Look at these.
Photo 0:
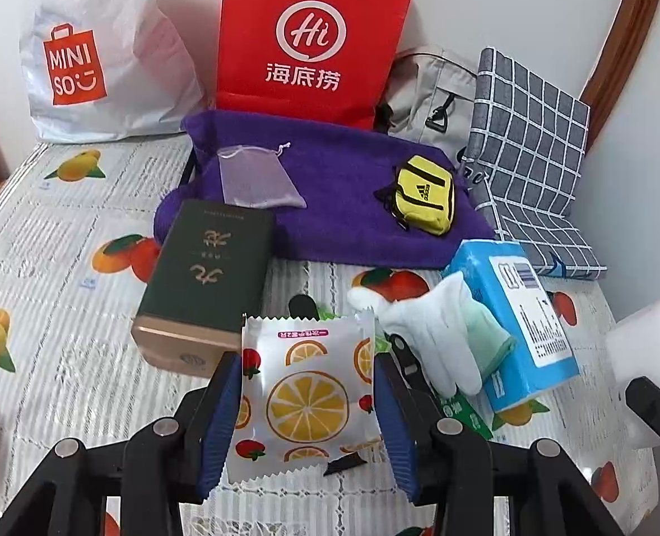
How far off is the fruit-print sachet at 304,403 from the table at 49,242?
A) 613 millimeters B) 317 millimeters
B

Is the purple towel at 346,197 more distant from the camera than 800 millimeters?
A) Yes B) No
B

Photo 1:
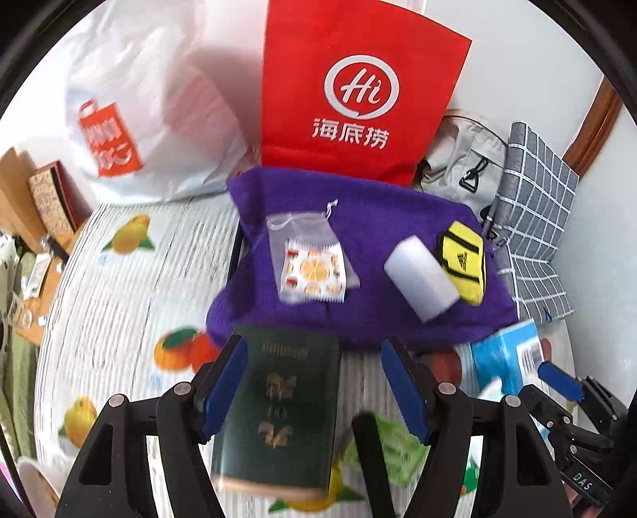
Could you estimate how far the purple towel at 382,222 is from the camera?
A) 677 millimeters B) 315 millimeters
B

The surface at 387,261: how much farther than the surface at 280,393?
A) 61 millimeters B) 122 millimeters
B

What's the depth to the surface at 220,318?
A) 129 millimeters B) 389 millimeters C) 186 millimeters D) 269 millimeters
C

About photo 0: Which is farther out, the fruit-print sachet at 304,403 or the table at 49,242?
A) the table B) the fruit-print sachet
A

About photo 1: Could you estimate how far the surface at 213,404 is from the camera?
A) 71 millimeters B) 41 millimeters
A

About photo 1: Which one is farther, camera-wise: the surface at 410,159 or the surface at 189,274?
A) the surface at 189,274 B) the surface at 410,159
B

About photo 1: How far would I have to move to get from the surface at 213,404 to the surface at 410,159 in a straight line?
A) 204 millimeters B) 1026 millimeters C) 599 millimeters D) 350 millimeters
D

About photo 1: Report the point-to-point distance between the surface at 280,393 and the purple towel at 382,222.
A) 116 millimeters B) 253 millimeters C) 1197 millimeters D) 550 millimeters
B

